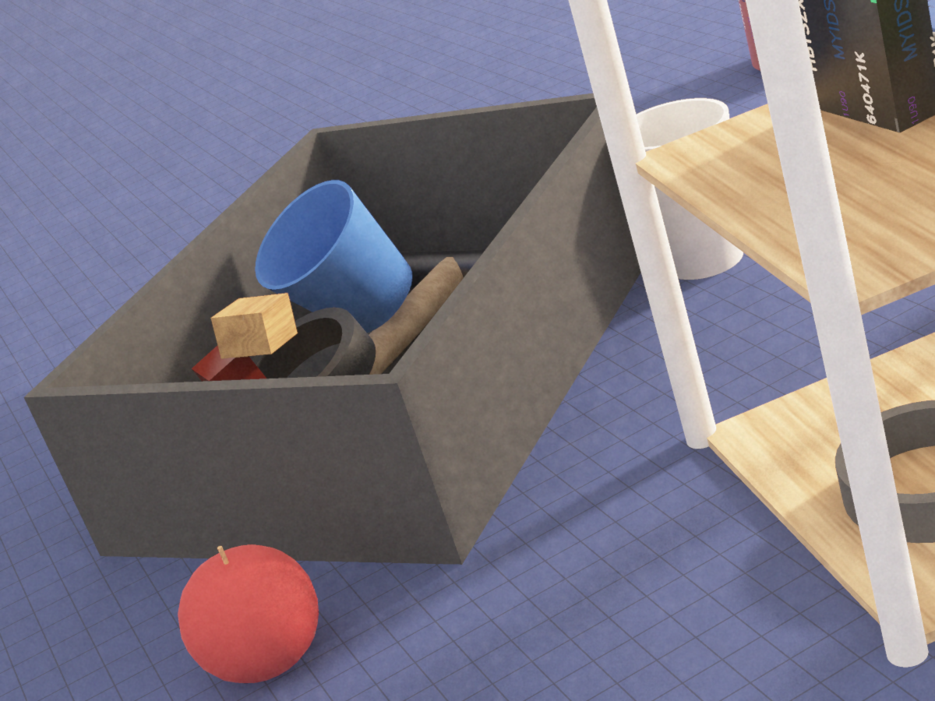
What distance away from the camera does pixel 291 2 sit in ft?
7.019

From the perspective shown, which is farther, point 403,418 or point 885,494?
point 403,418

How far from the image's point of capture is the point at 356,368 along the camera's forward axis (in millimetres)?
1008

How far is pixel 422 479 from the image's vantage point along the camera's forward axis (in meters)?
0.876

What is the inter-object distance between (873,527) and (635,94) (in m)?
0.832

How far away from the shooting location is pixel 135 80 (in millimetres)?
2022

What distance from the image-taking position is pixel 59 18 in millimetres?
2477

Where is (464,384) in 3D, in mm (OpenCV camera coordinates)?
(-2, 19, 911)

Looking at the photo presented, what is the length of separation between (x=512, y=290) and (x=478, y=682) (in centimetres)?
26.0

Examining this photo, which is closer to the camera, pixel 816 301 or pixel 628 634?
pixel 816 301

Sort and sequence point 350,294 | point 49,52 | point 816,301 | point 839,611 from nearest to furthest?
point 816,301 < point 839,611 < point 350,294 < point 49,52

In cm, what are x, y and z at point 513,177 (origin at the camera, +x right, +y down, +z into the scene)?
(3.4, -12.8, 119.7)

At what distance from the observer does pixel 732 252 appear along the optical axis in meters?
1.113

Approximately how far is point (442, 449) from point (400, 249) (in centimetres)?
41.3

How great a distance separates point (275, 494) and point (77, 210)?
2.616 feet

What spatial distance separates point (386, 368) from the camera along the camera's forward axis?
44.09 inches

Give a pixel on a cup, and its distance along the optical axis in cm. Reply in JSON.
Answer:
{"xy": [348, 267], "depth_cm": 108.2}

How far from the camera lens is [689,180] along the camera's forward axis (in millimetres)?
811
